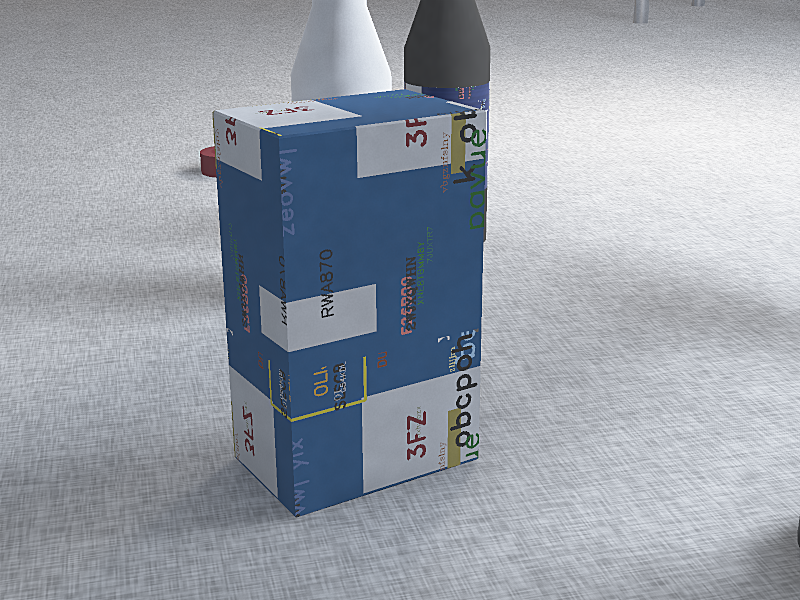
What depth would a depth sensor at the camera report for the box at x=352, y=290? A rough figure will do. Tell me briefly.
Roughly 429 mm from the viewpoint.
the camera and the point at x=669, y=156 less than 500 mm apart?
No.
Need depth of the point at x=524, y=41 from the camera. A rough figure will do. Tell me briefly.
Looks like 1856 mm.
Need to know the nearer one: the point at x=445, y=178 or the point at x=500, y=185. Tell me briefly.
The point at x=445, y=178, I think.
